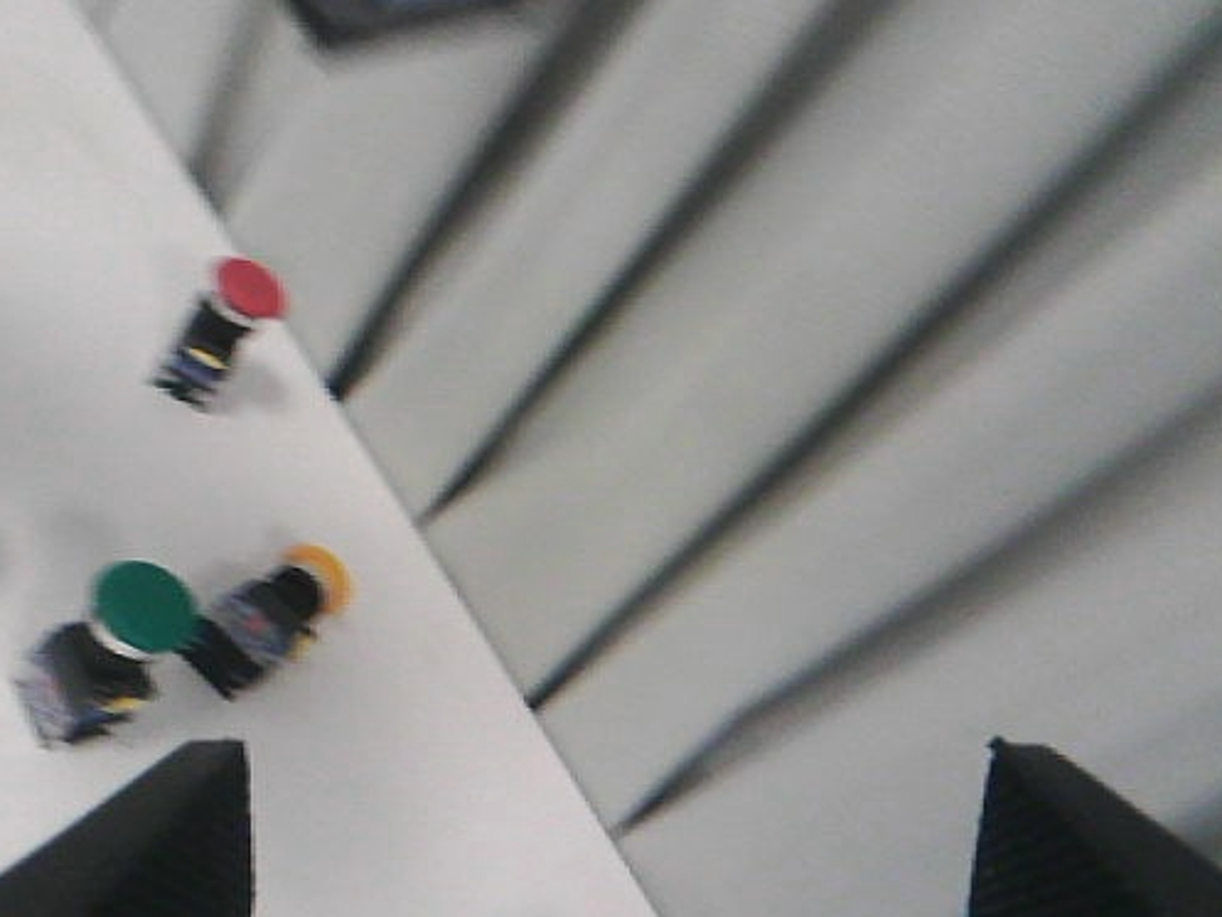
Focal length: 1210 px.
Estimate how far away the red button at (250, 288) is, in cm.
62.4
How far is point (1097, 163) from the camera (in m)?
0.482
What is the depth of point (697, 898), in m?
0.628
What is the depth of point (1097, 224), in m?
0.489
